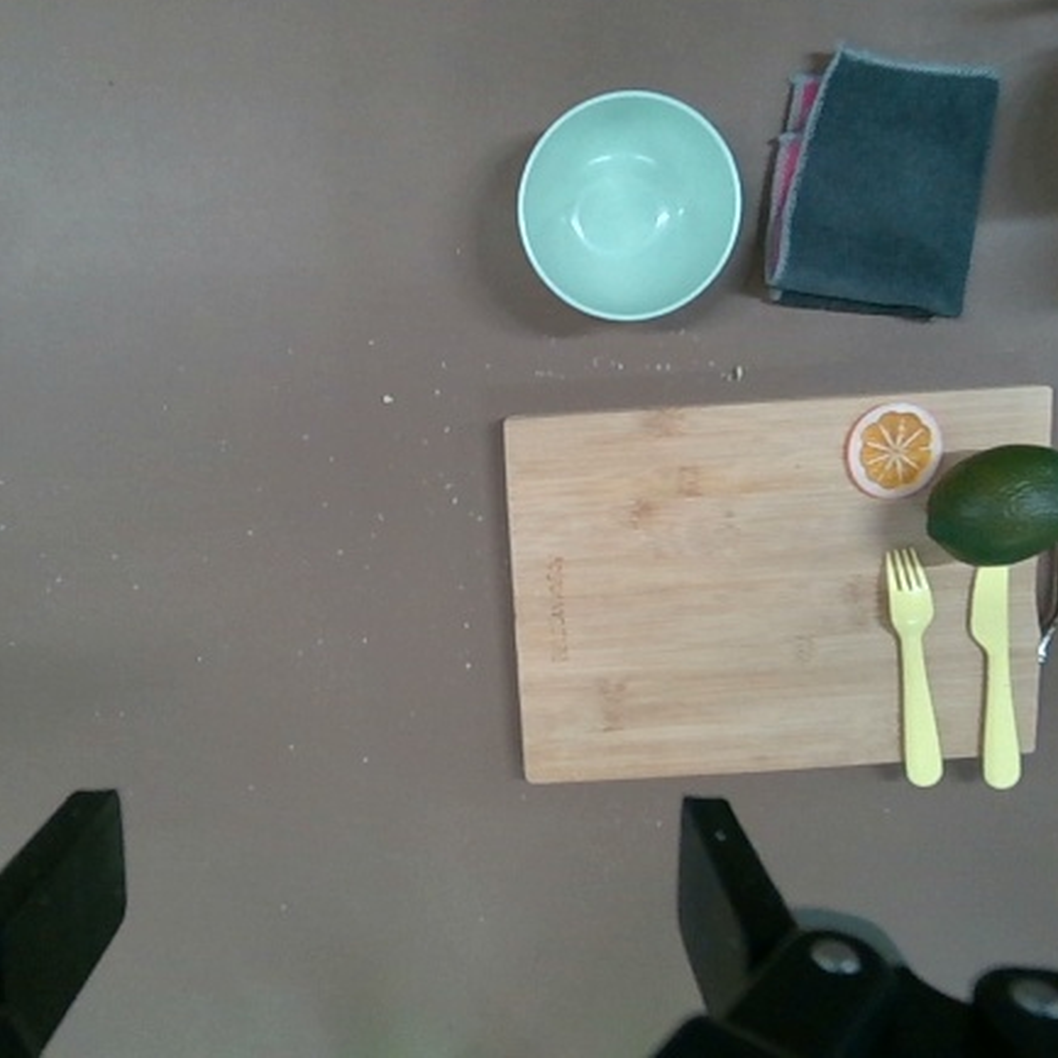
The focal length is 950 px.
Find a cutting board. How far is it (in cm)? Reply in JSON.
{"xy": [702, 624], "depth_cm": 58.8}
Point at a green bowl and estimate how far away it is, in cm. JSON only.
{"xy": [631, 191], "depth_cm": 54.4}
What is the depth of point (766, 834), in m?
0.627
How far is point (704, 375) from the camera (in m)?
0.575
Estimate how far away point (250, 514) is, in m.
0.597
